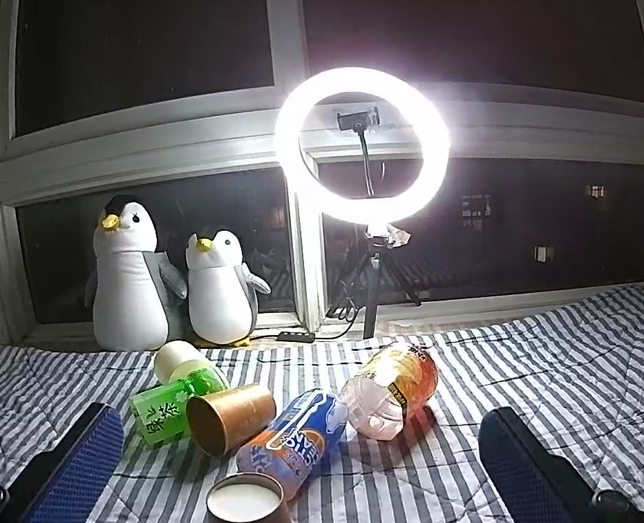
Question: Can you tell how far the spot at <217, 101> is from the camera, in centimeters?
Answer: Looks like 73.8 cm.

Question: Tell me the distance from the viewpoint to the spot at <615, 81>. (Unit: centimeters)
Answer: Its depth is about 77.3 cm.

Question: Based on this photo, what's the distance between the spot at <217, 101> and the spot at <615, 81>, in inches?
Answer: I get 35.6 in.

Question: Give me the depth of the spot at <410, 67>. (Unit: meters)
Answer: 0.771 m from the camera.

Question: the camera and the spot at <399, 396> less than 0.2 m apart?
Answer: No.

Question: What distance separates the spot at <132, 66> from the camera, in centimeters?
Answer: 74.2 cm.

